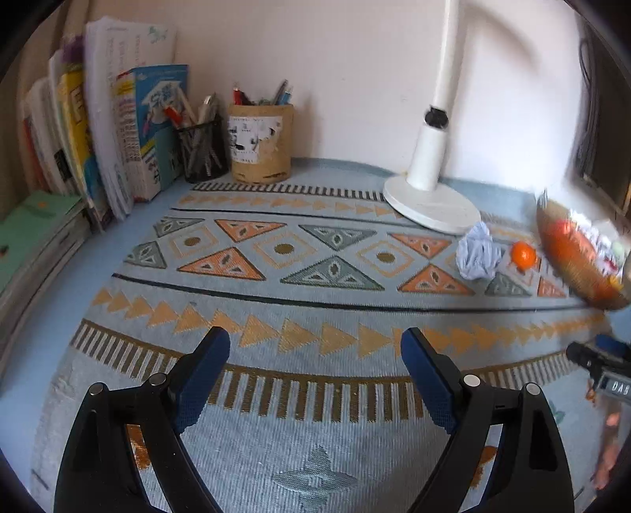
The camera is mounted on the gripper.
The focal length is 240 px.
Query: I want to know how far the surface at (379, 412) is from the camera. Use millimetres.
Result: 119 millimetres or so.
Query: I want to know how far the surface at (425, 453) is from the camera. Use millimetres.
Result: 97 millimetres or so.
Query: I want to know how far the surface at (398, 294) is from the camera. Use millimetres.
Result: 191 millimetres or so.
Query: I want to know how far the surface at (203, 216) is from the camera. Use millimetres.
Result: 266 millimetres or so.
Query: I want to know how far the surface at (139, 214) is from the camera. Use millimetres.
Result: 270 millimetres or so.
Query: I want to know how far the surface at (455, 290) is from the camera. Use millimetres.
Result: 197 millimetres or so.
